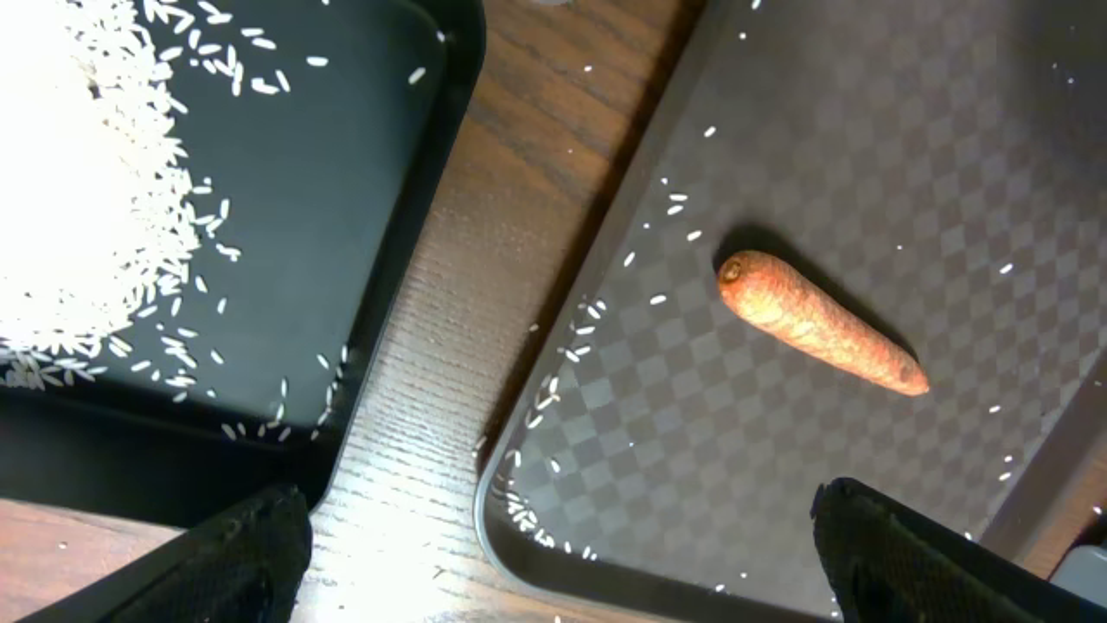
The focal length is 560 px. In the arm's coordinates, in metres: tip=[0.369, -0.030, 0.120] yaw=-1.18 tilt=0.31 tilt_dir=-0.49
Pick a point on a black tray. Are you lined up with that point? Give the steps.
Black tray: pixel (320, 154)
Where the gripper would land: (475, 315)
Gap right in the picture ≈ -0.049 m
Gap up in the picture ≈ 0.059 m
Picture right, in the arm's axes = (cos(yaw), sin(yaw)) = (cos(-1.18), sin(-1.18)) = (0.381, -0.925)
Picture up, in the arm's axes = (-sin(yaw), cos(yaw)) = (0.925, 0.381)
Move = gap right * picture right + gap up * picture up = -0.049 * (0.381, -0.925) + 0.059 * (0.925, 0.381) = (0.036, 0.068) m
Goal = tip + move = (0.369, -0.030) + (0.036, 0.068) = (0.405, 0.038) m
Length of the move = sqrt(0.036^2 + 0.068^2) = 0.077 m
Lined up (within 0.02 m)? 0.077 >= 0.02, so no
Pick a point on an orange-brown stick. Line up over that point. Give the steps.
Orange-brown stick: pixel (774, 300)
Where the gripper would land: (475, 315)
Gap right in the picture ≈ 0.110 m
Gap up in the picture ≈ 0.008 m
Picture right, in the arm's axes = (cos(yaw), sin(yaw)) = (cos(-1.18), sin(-1.18)) = (0.381, -0.925)
Picture up, in the arm's axes = (-sin(yaw), cos(yaw)) = (0.925, 0.381)
Move = gap right * picture right + gap up * picture up = 0.110 * (0.381, -0.925) + 0.008 * (0.925, 0.381) = (0.049, -0.099) m
Goal = tip + move = (0.369, -0.030) + (0.049, -0.099) = (0.418, -0.129) m
Length of the move = sqrt(0.049^2 + (-0.099)^2) = 0.110 m
Lined up before moving (within 0.02 m)? 0.110 >= 0.02, so no
